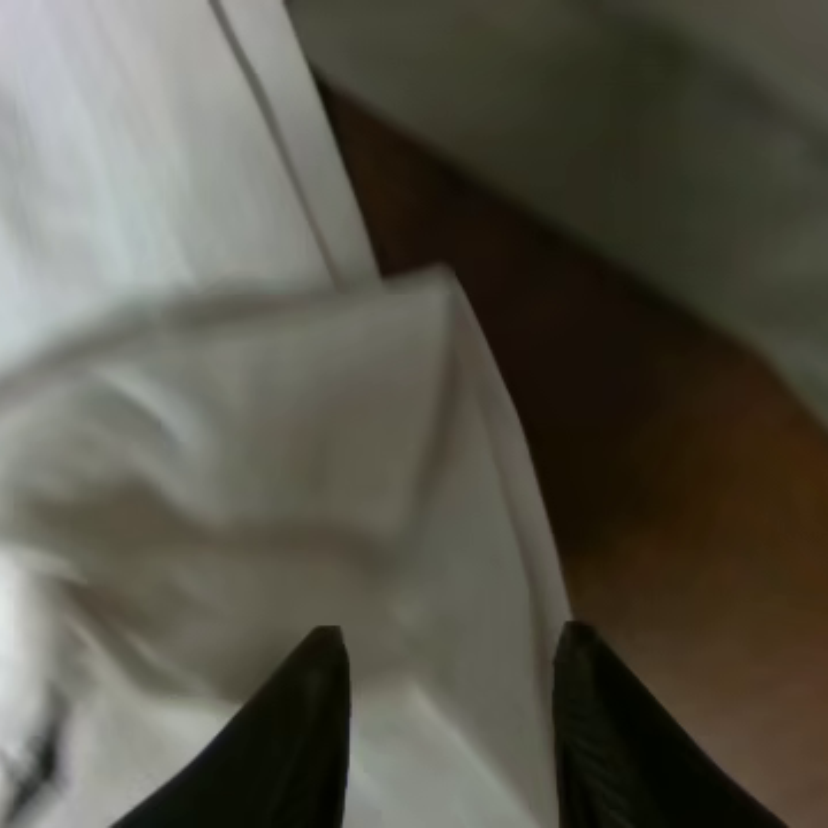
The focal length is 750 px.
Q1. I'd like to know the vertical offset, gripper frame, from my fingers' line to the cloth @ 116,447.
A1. up: 0.6 cm

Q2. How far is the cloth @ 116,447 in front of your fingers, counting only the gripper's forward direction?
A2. 5.4 cm

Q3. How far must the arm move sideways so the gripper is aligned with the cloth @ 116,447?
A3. left: 6.4 cm

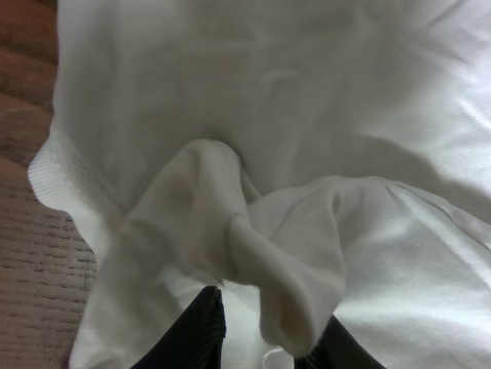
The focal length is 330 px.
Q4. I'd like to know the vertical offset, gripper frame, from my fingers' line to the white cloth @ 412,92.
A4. up: 5.2 cm

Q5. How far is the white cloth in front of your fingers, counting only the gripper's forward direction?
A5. 3.8 cm

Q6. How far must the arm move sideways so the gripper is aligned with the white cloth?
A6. right: 5.1 cm

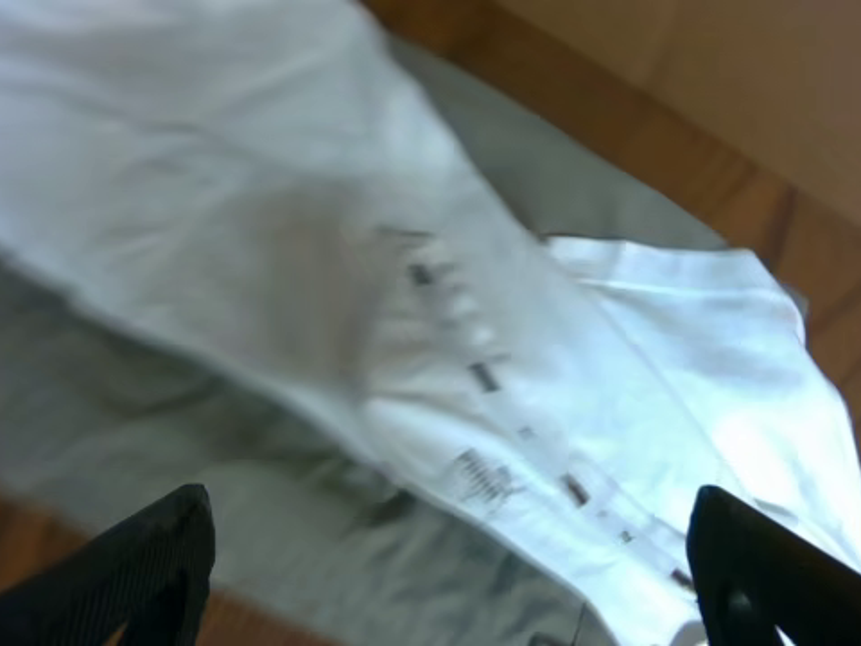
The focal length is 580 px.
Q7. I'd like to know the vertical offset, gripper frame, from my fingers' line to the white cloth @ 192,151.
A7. up: 3.0 cm

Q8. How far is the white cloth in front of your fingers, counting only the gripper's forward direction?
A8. 20.9 cm

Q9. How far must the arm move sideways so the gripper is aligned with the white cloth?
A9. left: 12.2 cm

